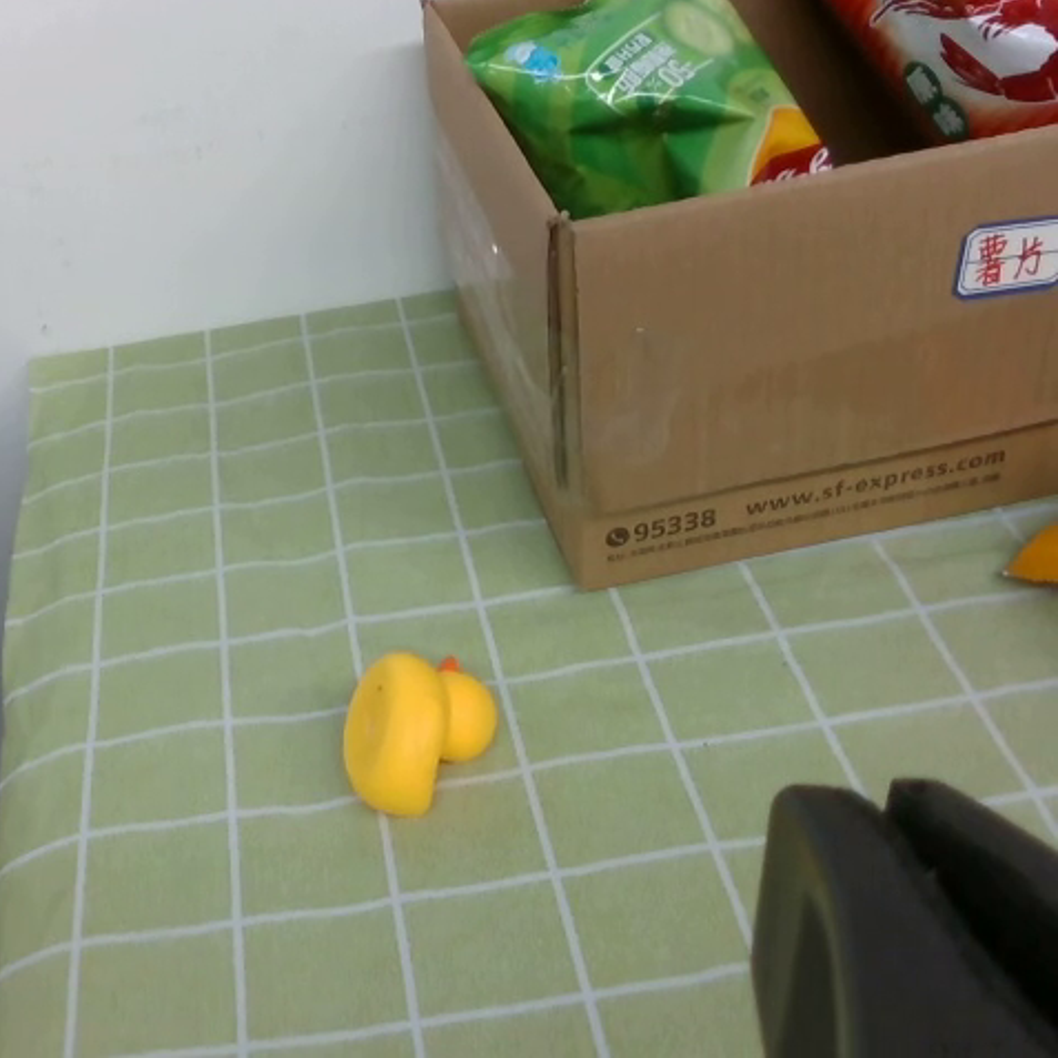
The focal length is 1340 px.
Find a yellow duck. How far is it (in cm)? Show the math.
Pixel: (420, 715)
Edges: (354, 785), (461, 673)
Apparent size = sqrt((461 - 354)^2 + (785 - 673)^2) = 155 px
Actual size: about 5.1 cm
Distance from the camera = focal length * actual size / apparent size = 1340 * 5.1 / 155 = 44.1 cm
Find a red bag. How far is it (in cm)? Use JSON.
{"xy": [965, 58], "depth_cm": 52.3}
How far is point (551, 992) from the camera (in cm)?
38.4
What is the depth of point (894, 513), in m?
0.51
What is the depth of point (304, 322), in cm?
68.5
